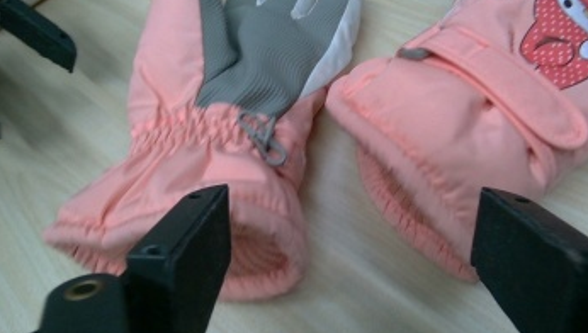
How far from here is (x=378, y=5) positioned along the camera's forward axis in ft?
0.761

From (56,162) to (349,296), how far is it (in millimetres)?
180

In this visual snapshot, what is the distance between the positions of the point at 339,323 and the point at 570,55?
0.437ft

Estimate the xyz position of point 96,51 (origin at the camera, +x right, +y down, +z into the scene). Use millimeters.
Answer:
(-136, -79, 266)

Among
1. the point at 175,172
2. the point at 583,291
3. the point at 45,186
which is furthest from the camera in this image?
the point at 45,186

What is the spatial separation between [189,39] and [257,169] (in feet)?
0.258

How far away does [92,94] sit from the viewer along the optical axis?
0.242 m

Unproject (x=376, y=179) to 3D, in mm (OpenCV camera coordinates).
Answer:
(36, 6, 158)

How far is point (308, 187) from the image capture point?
173mm

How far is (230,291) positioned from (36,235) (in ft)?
0.377

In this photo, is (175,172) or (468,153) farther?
(175,172)

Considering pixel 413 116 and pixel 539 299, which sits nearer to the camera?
pixel 539 299

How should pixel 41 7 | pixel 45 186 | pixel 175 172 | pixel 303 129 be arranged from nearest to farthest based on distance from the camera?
1. pixel 175 172
2. pixel 303 129
3. pixel 45 186
4. pixel 41 7

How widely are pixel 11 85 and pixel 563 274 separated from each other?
324mm

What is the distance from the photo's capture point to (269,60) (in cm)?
16.5

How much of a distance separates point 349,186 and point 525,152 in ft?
0.241

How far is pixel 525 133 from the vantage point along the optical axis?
12.1 cm

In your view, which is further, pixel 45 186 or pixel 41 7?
pixel 41 7

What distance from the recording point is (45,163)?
0.218 metres

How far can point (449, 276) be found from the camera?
139mm

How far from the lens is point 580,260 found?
0.059 m

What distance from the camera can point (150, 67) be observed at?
0.173 m

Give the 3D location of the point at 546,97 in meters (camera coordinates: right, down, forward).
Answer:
(0.088, -0.024, 0.124)
